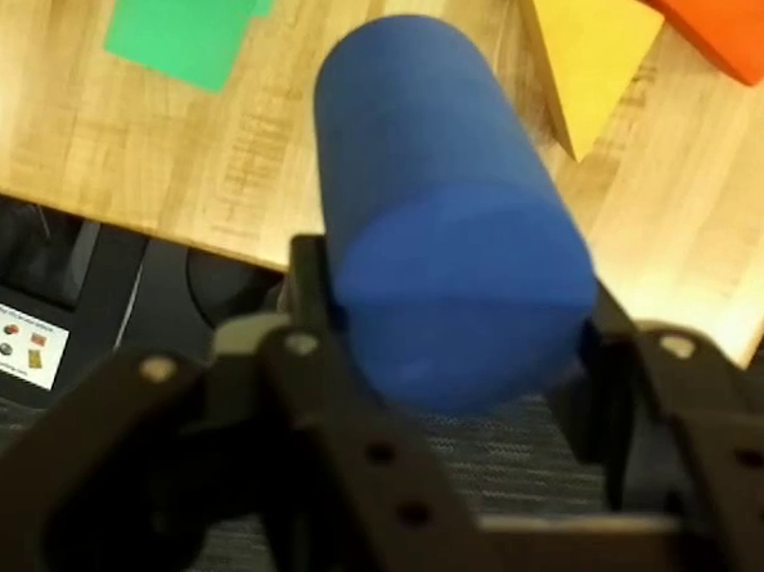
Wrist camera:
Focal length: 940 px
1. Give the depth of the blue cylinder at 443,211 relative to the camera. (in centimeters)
around 13.9 cm
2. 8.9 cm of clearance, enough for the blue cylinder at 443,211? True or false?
true
